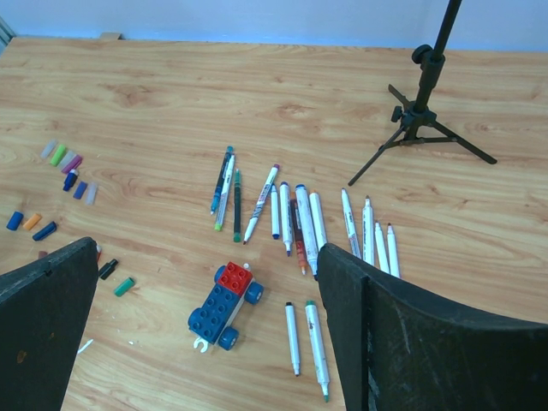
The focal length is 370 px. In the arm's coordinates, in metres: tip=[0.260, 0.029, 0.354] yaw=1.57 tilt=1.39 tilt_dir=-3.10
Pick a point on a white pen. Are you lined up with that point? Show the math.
White pen: at (312, 310)
Going straight down, the gripper lands at: (277, 354)
Error right in the image ~ 0.046 m
Error up in the image ~ 0.047 m
Image right, in the arm's axes = (cos(yaw), sin(yaw)) = (cos(1.57), sin(1.57)) = (0.001, 1.000)
Image up, in the arm's axes = (-sin(yaw), cos(yaw)) = (-1.000, 0.001)
Move = error right * image right + error up * image up = 0.046 * (0.001, 1.000) + 0.047 * (-1.000, 0.001) = (-0.047, 0.046) m
Goal = tip + move = (0.260, 0.029) + (-0.047, 0.046) = (0.213, 0.075) m
Length of the move = sqrt((-0.047)**2 + 0.046**2) = 0.066 m
Lined up (within 0.02 m)? 0.066 >= 0.02, so no
